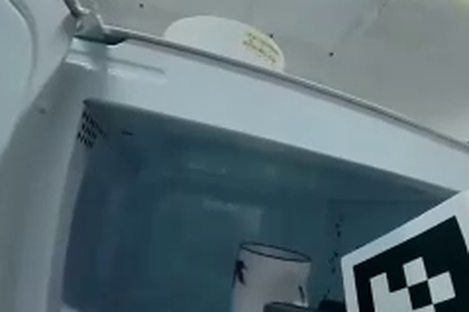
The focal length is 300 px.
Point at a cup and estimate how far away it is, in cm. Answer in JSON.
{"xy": [269, 275], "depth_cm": 26.5}
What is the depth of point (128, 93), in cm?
12.0
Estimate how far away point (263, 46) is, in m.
0.193
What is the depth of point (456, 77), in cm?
327.3
